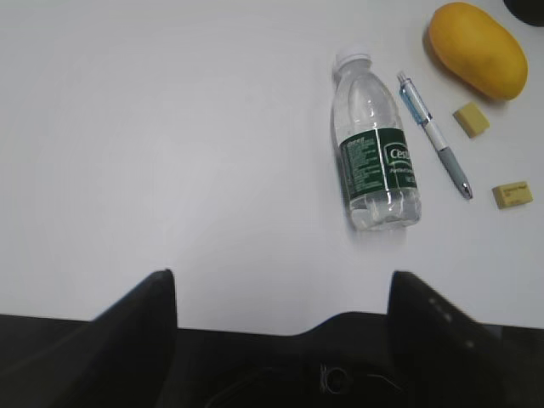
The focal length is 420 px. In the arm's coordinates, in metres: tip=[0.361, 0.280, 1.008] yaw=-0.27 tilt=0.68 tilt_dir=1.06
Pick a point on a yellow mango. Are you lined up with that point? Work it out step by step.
Yellow mango: pixel (471, 42)
Going straight down, the gripper lands at: (219, 309)
Error right in the picture ≈ 0.230 m
Error up in the picture ≈ 0.256 m
Picture right, in the arm's axes = (cos(yaw), sin(yaw)) = (cos(-0.27), sin(-0.27)) = (0.964, -0.267)
Picture up, in the arm's axes = (-sin(yaw), cos(yaw)) = (0.267, 0.964)
Move = error right × picture right + error up × picture up = 0.230 × (0.964, -0.267) + 0.256 × (0.267, 0.964) = (0.290, 0.185) m
New position = tip + move = (0.361, 0.280) + (0.290, 0.185) = (0.651, 0.465) m
Length of the move = √(0.290² + 0.185²) = 0.344 m
Lined up (within 0.02 m)? 0.344 ≥ 0.02, so no
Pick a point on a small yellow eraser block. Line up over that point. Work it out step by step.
Small yellow eraser block: pixel (469, 116)
Going straight down, the gripper lands at: (219, 309)
Error right in the picture ≈ 0.244 m
Error up in the picture ≈ 0.194 m
Picture right, in the arm's axes = (cos(yaw), sin(yaw)) = (cos(-0.27), sin(-0.27)) = (0.964, -0.267)
Picture up, in the arm's axes = (-sin(yaw), cos(yaw)) = (0.267, 0.964)
Move = error right × picture right + error up × picture up = 0.244 × (0.964, -0.267) + 0.194 × (0.267, 0.964) = (0.287, 0.122) m
New position = tip + move = (0.361, 0.280) + (0.287, 0.122) = (0.648, 0.402) m
Length of the move = √(0.287² + 0.122²) = 0.312 m
Lined up to begin with (within 0.02 m)? 0.312 ≥ 0.02, so no
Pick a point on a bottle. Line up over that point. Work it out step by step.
Bottle: pixel (378, 178)
Going straight down, the gripper lands at: (219, 309)
Error right in the picture ≈ 0.123 m
Error up in the picture ≈ 0.107 m
Picture right, in the arm's axes = (cos(yaw), sin(yaw)) = (cos(-0.27), sin(-0.27)) = (0.964, -0.267)
Picture up, in the arm's axes = (-sin(yaw), cos(yaw)) = (0.267, 0.964)
Move = error right × picture right + error up × picture up = 0.123 × (0.964, -0.267) + 0.107 × (0.267, 0.964) = (0.147, 0.070) m
New position = tip + move = (0.361, 0.280) + (0.147, 0.070) = (0.508, 0.350) m
Length of the move = √(0.147² + 0.070²) = 0.163 m
Lined up to begin with (within 0.02 m)? 0.163 ≥ 0.02, so no
